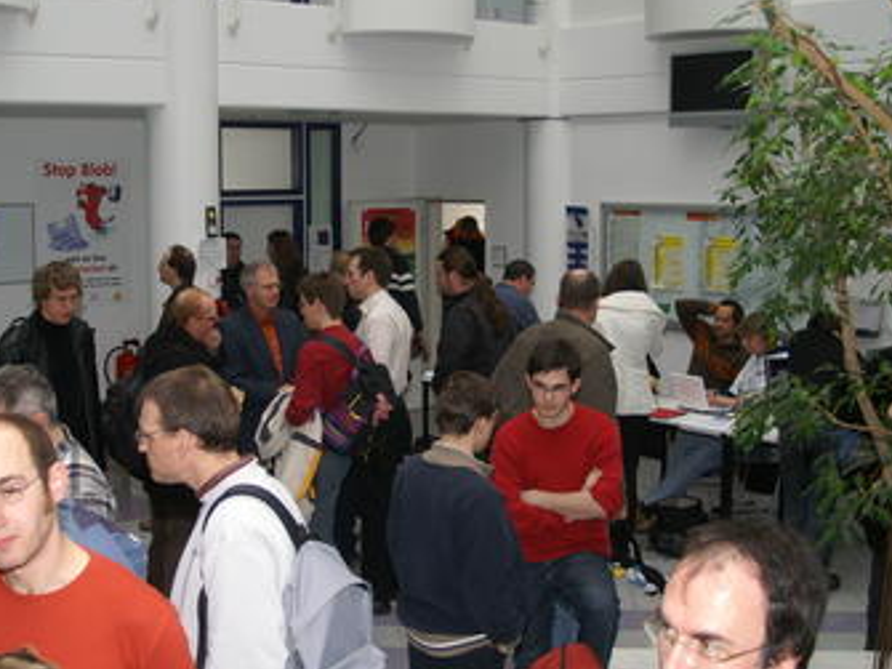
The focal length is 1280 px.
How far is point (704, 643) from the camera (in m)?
1.508
